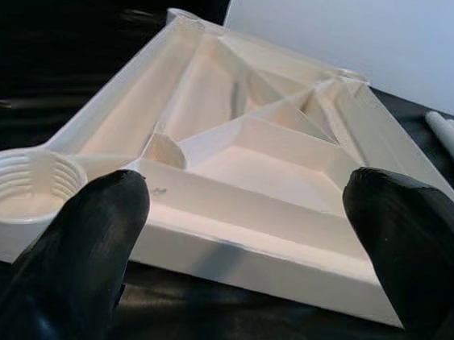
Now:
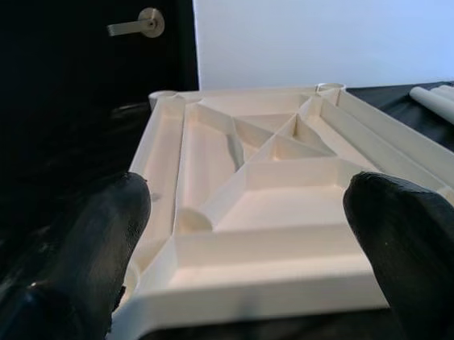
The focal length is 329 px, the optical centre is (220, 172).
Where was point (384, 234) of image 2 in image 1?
on the gripper
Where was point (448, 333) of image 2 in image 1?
on the gripper
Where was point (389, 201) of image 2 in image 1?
on the gripper
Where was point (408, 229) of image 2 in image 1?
on the gripper
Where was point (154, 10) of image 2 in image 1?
out of view
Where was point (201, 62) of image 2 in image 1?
out of view
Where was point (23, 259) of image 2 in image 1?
on the gripper
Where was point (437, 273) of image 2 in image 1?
on the gripper
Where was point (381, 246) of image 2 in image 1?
on the gripper
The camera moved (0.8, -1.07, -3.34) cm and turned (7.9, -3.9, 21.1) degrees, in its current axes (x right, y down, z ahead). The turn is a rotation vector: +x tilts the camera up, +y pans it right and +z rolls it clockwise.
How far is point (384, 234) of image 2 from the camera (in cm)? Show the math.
In image 1: it moves with the camera, so can't triangulate
Estimated depth ≈ 8.3 cm
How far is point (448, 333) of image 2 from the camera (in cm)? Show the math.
In image 1: it moves with the camera, so can't triangulate
Estimated depth ≈ 6.3 cm
